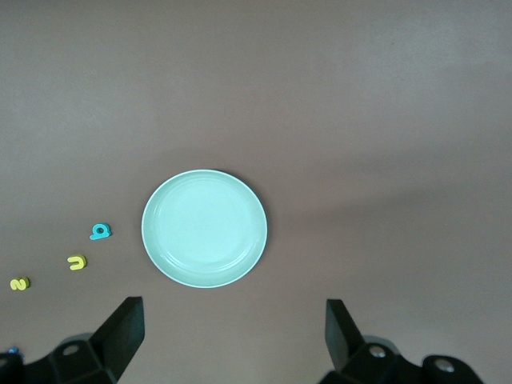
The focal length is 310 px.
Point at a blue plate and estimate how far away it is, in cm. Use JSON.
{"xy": [205, 220], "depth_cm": 51.2}
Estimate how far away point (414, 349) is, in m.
0.589
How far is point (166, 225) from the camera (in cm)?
50.8
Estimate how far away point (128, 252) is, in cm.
52.0
